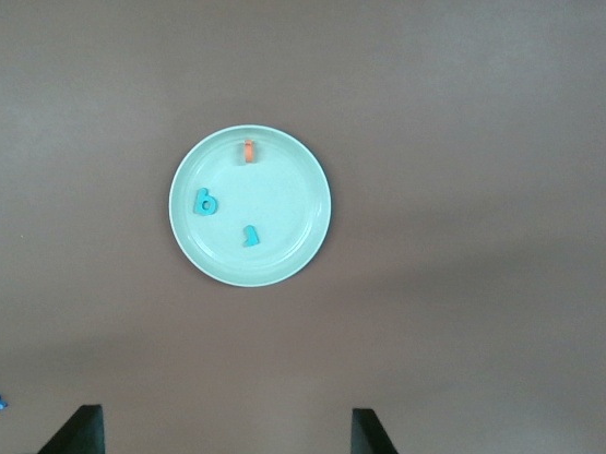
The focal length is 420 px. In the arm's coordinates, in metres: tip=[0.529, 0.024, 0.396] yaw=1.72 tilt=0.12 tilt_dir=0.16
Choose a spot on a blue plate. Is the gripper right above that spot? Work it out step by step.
Blue plate: pixel (250, 220)
Spot straight below the gripper: (247, 238)
Error right in the picture ≈ 0.005 m
Error up in the picture ≈ 0.022 m
Picture right, in the arm's axes = (cos(yaw), sin(yaw)) = (cos(1.72), sin(1.72)) = (-0.149, 0.989)
Picture up, in the arm's axes = (-sin(yaw), cos(yaw)) = (-0.989, -0.149)
Move = error right × picture right + error up × picture up = 0.005 × (-0.149, 0.989) + 0.022 × (-0.989, -0.149) = (-0.023, 0.002) m
Goal = tip + move = (0.529, 0.024) + (-0.023, 0.002) = (0.506, 0.026) m
Distance to move = √((-0.023)² + 0.002²) = 0.023 m
Lined up (within 0.02 m)? 0.023 ≥ 0.02, so no
